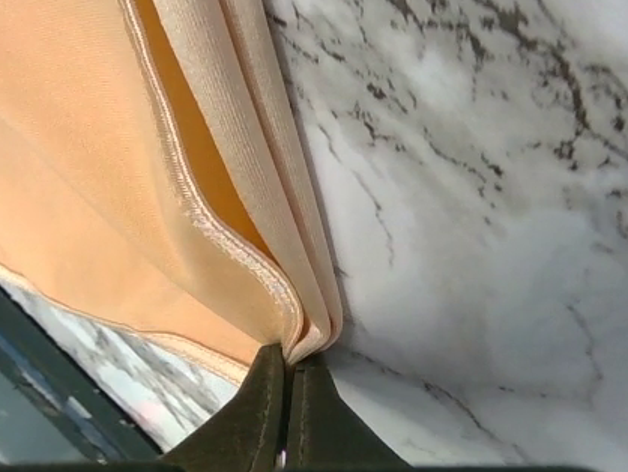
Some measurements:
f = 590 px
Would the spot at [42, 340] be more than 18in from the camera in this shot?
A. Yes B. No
B
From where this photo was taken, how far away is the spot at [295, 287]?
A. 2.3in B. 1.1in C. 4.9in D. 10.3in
C
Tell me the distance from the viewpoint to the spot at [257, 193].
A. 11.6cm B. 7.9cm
A
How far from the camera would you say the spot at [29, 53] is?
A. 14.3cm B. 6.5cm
A
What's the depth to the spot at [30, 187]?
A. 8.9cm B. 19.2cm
B
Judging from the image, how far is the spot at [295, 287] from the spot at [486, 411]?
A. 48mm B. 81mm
A
